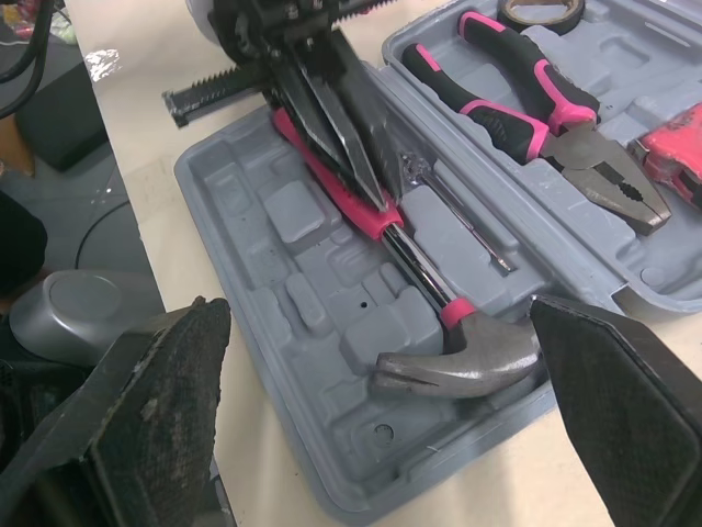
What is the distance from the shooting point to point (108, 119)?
0.29 metres

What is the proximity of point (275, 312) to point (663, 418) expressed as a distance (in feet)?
0.45

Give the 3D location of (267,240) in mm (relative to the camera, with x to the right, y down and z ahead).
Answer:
(-40, -11, 202)

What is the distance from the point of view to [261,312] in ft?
0.58

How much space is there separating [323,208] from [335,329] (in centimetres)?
5.6

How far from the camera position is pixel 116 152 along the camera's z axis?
0.27 metres

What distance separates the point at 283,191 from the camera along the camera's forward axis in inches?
7.85

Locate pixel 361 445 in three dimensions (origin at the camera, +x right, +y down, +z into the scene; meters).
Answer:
(0.003, 0.063, 0.149)

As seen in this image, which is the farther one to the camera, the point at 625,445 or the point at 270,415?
the point at 270,415

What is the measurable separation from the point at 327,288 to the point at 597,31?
19.4 cm

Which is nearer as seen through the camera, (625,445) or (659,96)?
(625,445)

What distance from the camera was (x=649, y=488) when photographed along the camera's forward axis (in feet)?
0.20

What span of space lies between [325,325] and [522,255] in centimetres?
8.2

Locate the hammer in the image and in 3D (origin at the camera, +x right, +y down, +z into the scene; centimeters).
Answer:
[455, 354], at (3.5, 3.0, 14.4)

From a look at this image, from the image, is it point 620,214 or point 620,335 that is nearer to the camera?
point 620,335

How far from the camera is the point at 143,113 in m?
0.29

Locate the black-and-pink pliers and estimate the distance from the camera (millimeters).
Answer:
(531,110), 203 millimeters

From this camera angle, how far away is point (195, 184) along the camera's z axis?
21.8cm

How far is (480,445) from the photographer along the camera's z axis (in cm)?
13.0
